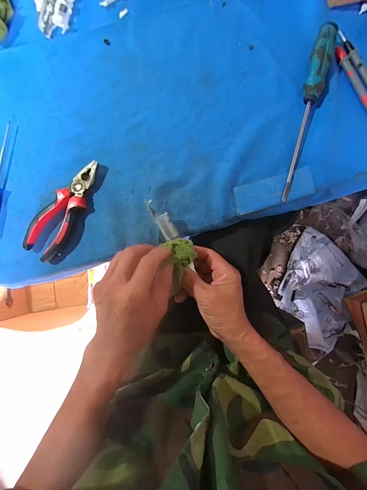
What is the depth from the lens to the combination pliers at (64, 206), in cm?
35.6
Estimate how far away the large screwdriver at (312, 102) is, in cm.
34.2
